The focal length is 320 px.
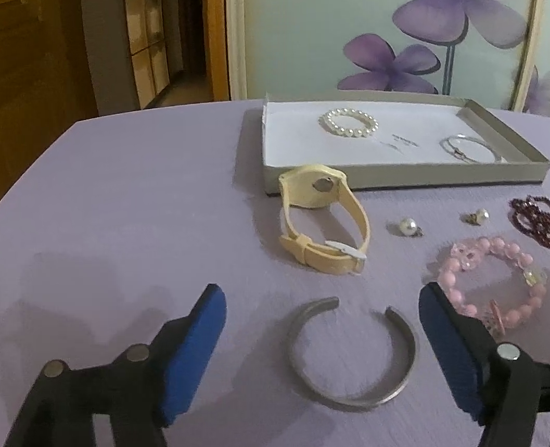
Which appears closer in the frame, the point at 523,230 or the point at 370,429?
the point at 370,429

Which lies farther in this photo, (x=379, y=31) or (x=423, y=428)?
(x=379, y=31)

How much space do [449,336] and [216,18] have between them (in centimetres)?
74.5

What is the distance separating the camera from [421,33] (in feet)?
2.07

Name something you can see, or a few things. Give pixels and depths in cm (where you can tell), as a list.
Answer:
- grey tray (408,176): 24.5 cm
- silver cuff bangle (354,356)
- cream watch (322,226): 22.8 cm
- pink bead bracelet (494,280)
- pearl bracelet (348,123)
- thin silver bangle (468,149)

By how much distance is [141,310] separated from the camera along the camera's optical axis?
0.18m

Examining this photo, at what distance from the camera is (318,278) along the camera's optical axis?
0.19 metres

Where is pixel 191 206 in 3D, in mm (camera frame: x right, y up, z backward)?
(-68, 13, -254)

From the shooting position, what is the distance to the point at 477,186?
25.5 centimetres

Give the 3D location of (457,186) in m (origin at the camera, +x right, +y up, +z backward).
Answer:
(0.166, 0.033, -0.257)

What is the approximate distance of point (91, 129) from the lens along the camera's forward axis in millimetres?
414

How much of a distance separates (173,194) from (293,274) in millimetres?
136

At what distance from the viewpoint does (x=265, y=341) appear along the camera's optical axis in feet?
0.53

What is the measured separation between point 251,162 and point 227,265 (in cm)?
12.9

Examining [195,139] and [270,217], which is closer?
[270,217]

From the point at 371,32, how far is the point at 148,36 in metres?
2.59

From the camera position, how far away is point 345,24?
0.63 m

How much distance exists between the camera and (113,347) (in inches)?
6.27
